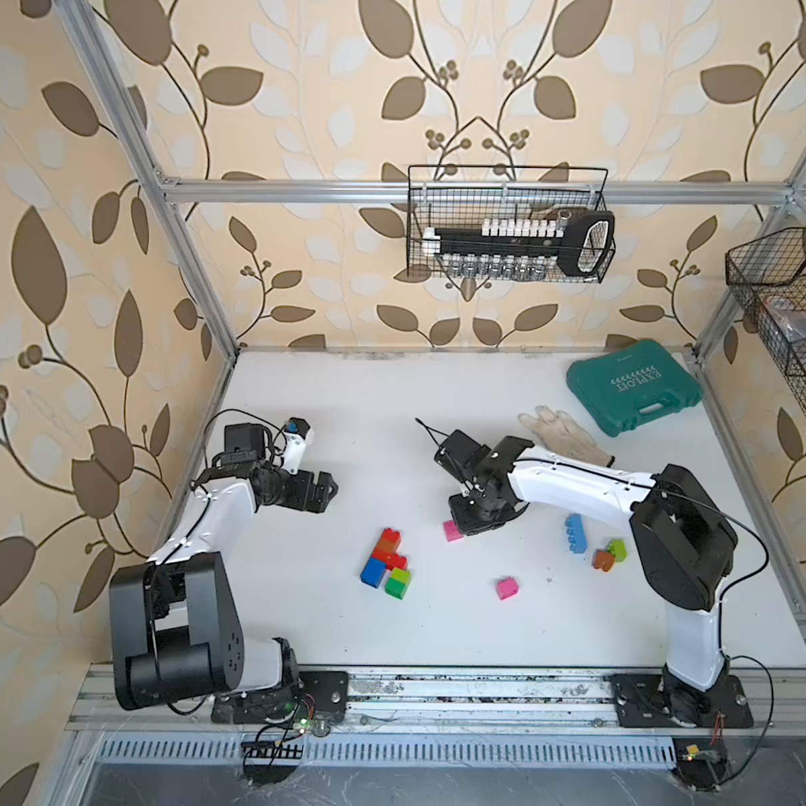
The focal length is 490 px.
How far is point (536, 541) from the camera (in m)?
0.910
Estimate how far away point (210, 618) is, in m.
0.436
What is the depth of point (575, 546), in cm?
90.2
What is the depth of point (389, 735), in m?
0.730
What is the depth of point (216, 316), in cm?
116.8
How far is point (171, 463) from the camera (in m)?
0.975
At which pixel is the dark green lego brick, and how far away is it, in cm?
(395, 588), 84.5 cm
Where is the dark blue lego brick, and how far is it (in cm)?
(373, 572), 87.9 cm
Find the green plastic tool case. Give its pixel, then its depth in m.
(622, 385), 1.090 m
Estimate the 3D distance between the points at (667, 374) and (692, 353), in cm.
18.4
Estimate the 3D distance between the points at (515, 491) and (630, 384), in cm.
56.5
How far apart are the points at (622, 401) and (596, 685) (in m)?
0.559
